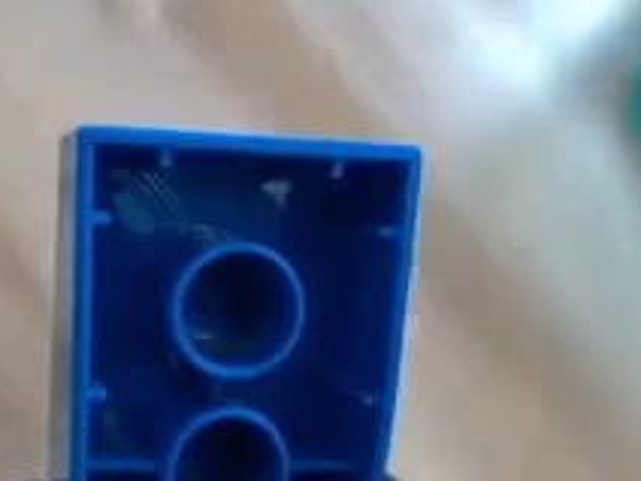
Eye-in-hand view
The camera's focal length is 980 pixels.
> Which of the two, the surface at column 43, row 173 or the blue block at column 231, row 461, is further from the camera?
The surface at column 43, row 173
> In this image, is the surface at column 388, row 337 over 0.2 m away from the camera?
No
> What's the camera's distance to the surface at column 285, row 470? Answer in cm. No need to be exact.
9 cm
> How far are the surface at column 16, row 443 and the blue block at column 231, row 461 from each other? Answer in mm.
135 mm
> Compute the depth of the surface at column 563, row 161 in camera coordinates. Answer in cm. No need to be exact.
32 cm
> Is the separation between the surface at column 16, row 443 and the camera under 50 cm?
Yes
